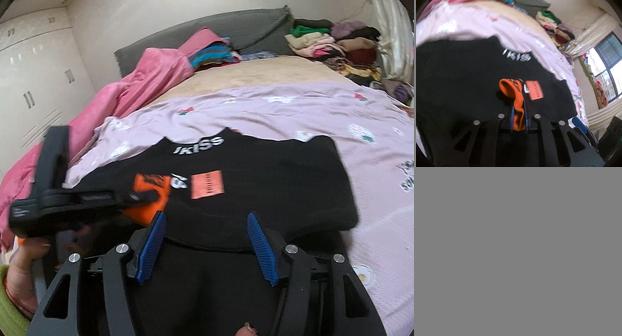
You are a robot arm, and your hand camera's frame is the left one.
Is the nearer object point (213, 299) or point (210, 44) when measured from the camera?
point (213, 299)

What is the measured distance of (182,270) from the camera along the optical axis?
0.150 metres

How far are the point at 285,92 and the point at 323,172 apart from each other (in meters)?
0.377

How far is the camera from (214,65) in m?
1.376

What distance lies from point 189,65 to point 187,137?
3.750 feet

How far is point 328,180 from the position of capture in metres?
0.175

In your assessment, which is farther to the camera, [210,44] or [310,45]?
[210,44]

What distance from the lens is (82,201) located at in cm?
11.2

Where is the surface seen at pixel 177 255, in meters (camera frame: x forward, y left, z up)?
(0.164, 0.031, -0.093)

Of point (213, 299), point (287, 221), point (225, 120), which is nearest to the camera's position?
point (213, 299)

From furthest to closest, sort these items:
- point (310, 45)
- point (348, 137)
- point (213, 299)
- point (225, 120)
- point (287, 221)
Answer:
point (310, 45) > point (225, 120) > point (348, 137) > point (287, 221) > point (213, 299)

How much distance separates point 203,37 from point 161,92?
915 millimetres

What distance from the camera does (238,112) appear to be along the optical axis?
1.360ft

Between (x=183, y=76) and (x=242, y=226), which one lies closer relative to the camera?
(x=242, y=226)

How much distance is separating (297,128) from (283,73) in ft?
2.178

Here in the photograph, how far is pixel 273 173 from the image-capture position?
218 millimetres

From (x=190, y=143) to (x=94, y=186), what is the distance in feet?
0.744

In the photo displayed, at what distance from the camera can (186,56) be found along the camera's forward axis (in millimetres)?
1328

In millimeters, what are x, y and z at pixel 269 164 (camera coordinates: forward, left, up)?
(232, -88, 5)

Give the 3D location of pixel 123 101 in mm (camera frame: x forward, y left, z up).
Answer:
(807, 451, 360)

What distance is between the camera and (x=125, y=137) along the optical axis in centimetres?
46.1

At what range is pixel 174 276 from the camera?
145mm

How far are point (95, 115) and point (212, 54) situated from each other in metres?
1.158
